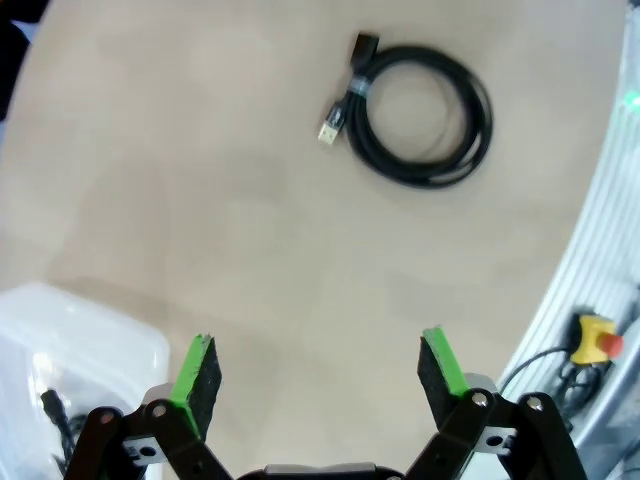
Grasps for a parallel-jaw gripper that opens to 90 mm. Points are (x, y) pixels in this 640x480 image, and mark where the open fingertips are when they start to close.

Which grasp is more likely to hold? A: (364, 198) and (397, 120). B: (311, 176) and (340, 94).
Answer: A

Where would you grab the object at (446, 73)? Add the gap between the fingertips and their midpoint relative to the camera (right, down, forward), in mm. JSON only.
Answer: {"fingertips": [[335, 80], [380, 99]], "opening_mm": 40, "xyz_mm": [32, -127, 274]}

